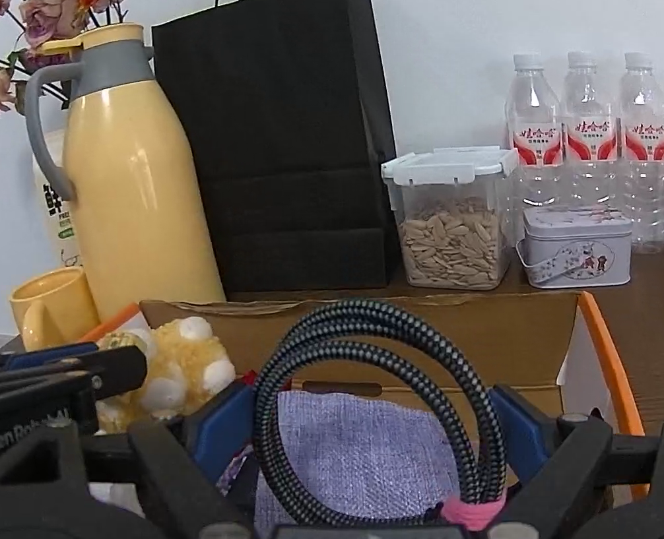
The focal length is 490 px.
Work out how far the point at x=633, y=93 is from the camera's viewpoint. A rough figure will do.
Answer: 17 inches
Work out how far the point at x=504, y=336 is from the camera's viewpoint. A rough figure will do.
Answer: 11 inches
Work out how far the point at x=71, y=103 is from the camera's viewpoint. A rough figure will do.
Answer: 16 inches
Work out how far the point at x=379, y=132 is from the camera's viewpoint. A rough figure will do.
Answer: 19 inches
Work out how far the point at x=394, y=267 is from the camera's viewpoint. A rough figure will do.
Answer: 21 inches
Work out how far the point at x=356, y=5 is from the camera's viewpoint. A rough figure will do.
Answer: 17 inches
